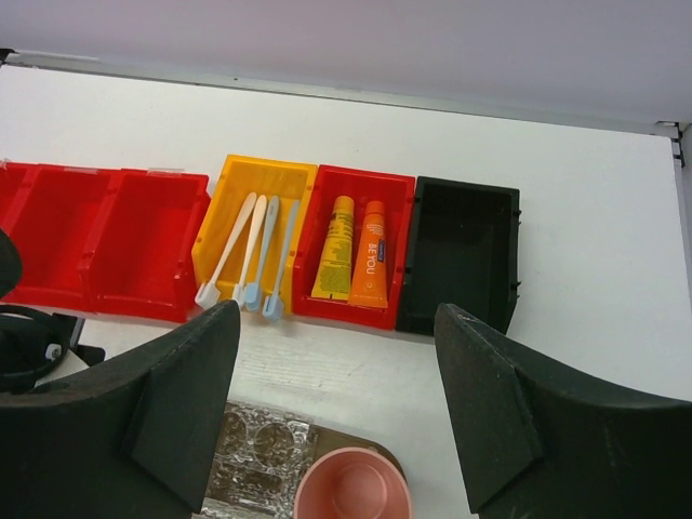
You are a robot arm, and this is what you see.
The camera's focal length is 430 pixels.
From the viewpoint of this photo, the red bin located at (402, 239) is 48.1 centimeters away.
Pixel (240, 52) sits 68.1 centimeters from the camera.
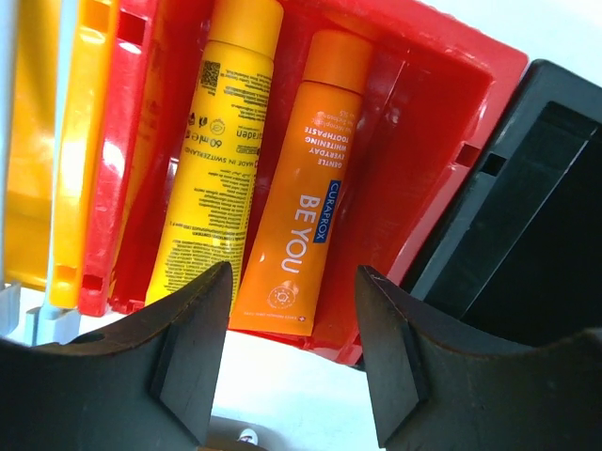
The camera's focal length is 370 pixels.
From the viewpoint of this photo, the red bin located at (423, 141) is 14.6 centimeters away.
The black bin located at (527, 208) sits 22.8 centimeters from the camera.
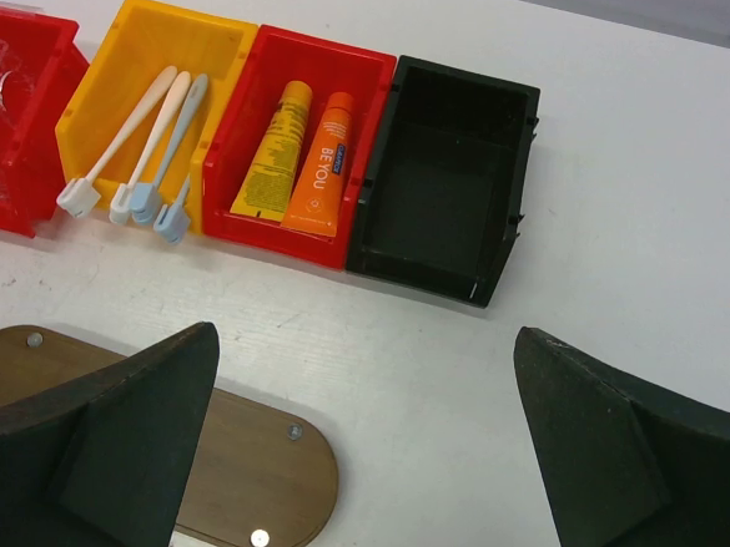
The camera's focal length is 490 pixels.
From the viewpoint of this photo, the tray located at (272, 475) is 35.8 centimeters away.
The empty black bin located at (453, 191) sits 45.4 centimeters from the camera.
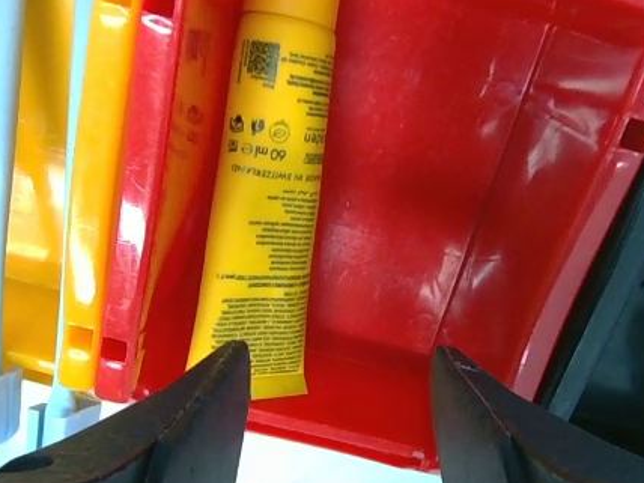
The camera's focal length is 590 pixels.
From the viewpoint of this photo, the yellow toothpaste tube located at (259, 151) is 18.1 centimeters away.
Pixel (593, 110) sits 15.1 centimeters from the camera.
